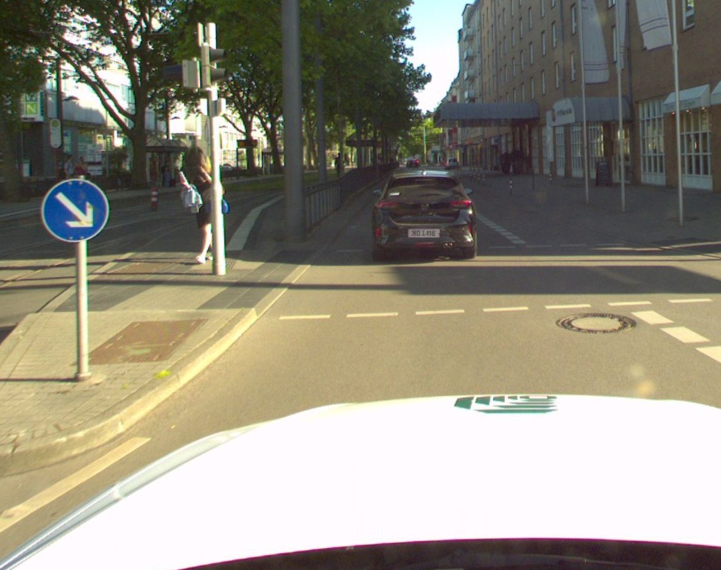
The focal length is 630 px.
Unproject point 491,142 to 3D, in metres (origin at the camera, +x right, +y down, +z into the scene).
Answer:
(15.48, -16.13, 71.07)

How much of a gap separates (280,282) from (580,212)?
1103 centimetres

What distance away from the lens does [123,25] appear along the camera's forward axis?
30.6 meters

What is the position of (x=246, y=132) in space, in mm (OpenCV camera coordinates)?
(-10276, -14185, 61172)

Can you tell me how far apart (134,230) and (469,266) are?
10092 millimetres

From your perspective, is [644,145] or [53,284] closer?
[53,284]

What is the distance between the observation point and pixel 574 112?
2587 centimetres

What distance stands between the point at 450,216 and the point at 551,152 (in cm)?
3458

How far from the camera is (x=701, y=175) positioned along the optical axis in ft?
66.8

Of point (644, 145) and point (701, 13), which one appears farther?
point (644, 145)

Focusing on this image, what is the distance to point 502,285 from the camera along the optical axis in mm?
7840

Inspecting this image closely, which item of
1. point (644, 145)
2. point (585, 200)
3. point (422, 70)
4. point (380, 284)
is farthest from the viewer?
point (422, 70)

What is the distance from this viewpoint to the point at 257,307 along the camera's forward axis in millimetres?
7130

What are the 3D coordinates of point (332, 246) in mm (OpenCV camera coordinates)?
(-407, -704, 11920)

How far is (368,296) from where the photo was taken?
24.9ft

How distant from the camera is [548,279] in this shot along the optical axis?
7914 mm

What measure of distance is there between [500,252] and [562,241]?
6.28 ft

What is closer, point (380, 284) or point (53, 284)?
point (380, 284)

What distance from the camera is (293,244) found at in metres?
12.3

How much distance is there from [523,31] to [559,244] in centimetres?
4470

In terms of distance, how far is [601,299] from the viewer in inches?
264

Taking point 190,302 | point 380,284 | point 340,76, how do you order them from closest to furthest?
point 190,302, point 380,284, point 340,76

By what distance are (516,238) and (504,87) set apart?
5171 centimetres
